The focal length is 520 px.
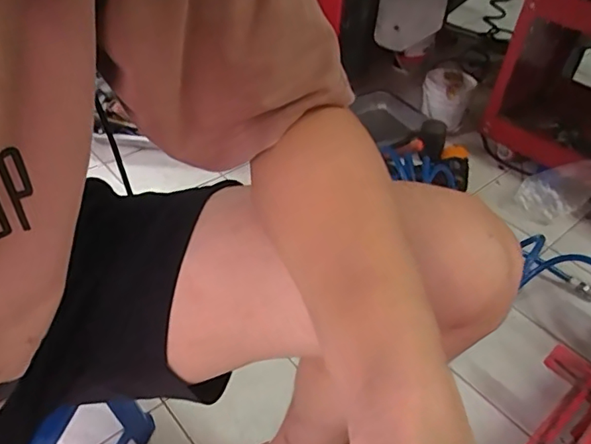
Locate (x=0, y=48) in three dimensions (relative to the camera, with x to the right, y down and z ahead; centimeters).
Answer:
(-13.3, -7.8, 22.8)

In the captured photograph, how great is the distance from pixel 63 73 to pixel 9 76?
0.99 inches

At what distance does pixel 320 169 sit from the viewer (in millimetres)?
293

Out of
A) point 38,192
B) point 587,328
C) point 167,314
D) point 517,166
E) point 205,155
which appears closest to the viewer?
point 38,192

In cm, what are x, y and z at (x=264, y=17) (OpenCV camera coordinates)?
(-1.7, -11.1, 28.1)

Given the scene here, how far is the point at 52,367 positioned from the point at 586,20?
3.244 ft

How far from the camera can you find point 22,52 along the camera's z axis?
0.780 ft

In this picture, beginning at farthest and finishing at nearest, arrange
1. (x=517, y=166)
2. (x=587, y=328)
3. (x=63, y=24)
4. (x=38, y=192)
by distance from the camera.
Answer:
(x=517, y=166) → (x=587, y=328) → (x=38, y=192) → (x=63, y=24)

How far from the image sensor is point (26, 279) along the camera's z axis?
31.0 centimetres

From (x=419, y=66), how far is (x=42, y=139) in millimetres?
1369

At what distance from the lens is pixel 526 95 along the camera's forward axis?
1.36 metres

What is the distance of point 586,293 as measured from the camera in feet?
3.27

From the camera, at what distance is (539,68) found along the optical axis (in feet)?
4.44

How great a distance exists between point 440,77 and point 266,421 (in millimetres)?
953

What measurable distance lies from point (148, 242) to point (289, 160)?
15.7 centimetres

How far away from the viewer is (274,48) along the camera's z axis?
0.956 feet

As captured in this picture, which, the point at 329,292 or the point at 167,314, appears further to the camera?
the point at 167,314

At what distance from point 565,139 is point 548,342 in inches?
20.70

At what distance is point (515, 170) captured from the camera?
4.118ft

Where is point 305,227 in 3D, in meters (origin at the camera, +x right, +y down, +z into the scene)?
(0.005, 0.003, 0.296)

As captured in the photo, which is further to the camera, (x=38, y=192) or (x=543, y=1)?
(x=543, y=1)

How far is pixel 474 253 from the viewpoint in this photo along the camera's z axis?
320 millimetres

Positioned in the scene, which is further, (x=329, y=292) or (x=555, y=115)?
(x=555, y=115)
